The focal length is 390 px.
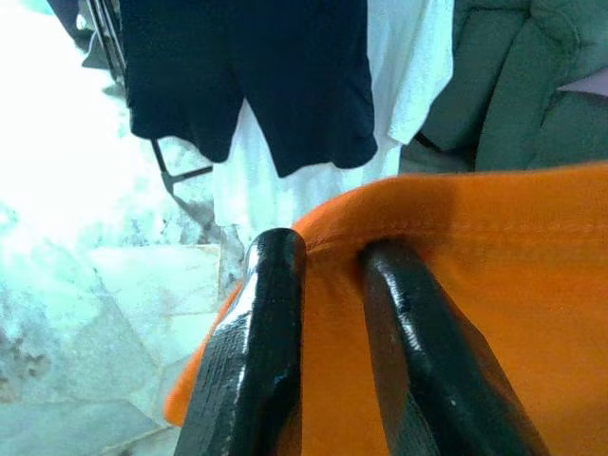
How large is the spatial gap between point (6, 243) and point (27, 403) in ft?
1.41

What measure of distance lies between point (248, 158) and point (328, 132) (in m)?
0.20

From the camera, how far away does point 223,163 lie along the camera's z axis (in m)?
0.79

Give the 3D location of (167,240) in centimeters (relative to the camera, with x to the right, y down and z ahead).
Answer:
(-36.1, 3.9, 98.1)

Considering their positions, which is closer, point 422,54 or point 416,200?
point 416,200

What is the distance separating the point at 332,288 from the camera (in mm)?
101

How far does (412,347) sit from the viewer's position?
2.41 inches

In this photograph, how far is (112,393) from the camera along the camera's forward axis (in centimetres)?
73.6

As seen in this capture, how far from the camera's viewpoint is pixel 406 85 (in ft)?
2.08

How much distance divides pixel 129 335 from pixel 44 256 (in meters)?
0.33

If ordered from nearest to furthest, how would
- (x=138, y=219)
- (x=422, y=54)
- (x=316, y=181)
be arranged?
1. (x=422, y=54)
2. (x=316, y=181)
3. (x=138, y=219)

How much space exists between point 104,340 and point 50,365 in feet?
0.34

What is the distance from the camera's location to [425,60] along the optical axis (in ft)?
2.00

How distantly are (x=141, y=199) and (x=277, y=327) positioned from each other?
1.12 metres

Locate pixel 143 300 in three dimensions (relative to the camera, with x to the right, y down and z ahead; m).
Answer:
(-0.373, 0.170, 0.866)

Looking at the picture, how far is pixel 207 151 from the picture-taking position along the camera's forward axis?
0.76 metres

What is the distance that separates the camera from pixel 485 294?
10.0cm

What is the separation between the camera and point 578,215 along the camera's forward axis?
0.274 feet

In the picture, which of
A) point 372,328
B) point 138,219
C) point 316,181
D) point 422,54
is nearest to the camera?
point 372,328

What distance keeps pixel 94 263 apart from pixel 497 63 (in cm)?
114.2

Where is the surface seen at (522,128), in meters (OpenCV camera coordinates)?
(0.544, -0.245, 0.972)

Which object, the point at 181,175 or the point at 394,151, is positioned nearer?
the point at 394,151

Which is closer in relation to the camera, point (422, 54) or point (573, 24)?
point (422, 54)
